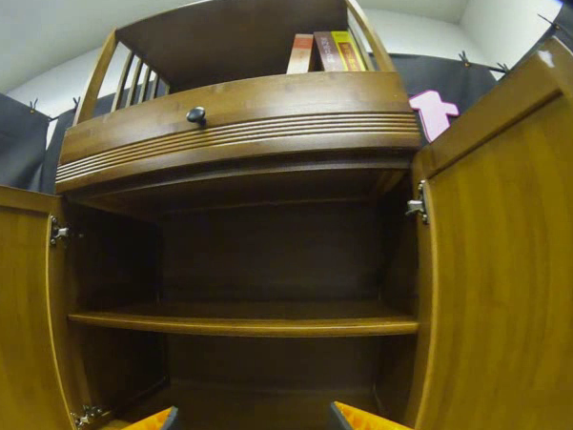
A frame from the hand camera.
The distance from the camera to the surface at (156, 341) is 679 mm.
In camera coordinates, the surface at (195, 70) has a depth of 857 mm.
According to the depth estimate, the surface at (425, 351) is 286 mm from the camera.
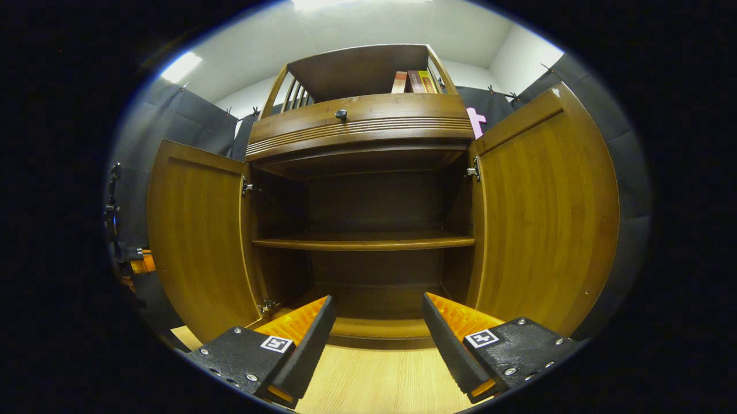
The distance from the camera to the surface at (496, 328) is 60 mm.
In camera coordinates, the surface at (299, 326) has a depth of 94 mm.
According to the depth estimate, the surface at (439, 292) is 622 mm from the camera.
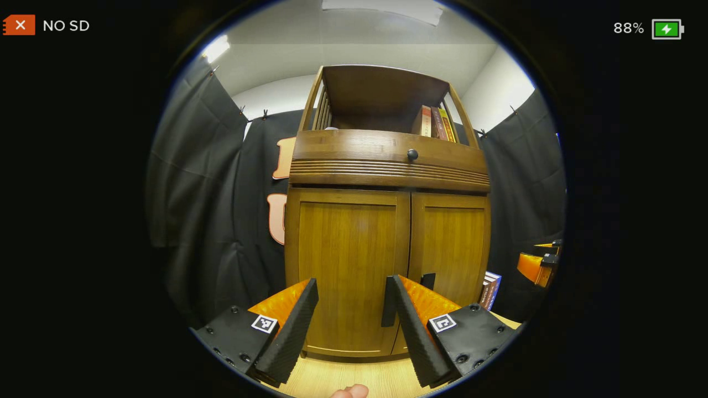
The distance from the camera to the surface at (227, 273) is 880 mm.
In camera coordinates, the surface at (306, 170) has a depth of 371 mm.
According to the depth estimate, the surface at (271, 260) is 973 mm from the camera.
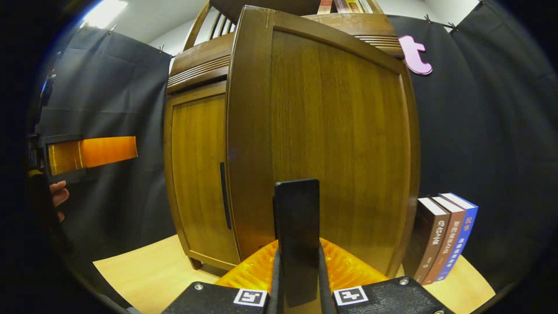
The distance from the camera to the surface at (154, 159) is 1018 mm.
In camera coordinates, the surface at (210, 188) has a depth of 395 mm.
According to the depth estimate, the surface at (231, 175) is 139 mm from the camera.
